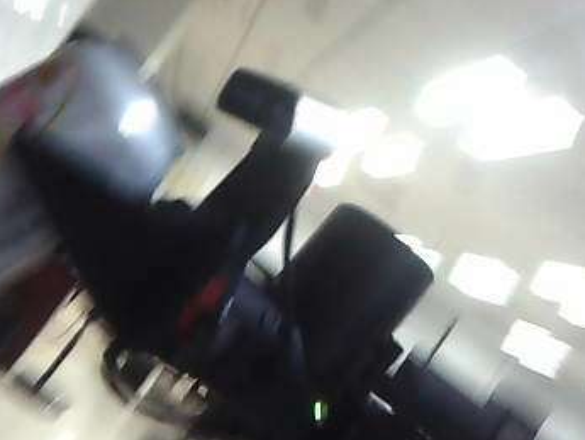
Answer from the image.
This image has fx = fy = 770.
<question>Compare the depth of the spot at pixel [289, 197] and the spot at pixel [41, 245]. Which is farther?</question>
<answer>The spot at pixel [289, 197]</answer>
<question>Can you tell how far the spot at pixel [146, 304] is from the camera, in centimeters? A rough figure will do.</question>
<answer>27cm</answer>
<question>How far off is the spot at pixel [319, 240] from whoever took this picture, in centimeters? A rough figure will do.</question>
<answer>39cm</answer>
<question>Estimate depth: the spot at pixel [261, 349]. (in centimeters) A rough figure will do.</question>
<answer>36cm</answer>
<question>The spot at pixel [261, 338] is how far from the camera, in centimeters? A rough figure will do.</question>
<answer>35cm</answer>
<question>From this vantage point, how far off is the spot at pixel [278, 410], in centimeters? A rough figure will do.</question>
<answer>37cm</answer>
